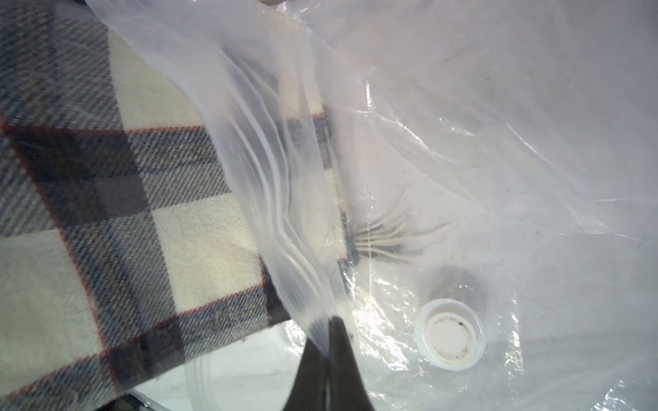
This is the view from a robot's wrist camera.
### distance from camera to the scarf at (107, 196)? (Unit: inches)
4.9 in.

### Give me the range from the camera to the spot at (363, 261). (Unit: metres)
0.238 m.

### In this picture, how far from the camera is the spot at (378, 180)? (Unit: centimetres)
23.2 cm.

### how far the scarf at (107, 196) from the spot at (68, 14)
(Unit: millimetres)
100 mm.

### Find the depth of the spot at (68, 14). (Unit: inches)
5.1 in.

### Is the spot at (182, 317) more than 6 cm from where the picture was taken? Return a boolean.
True

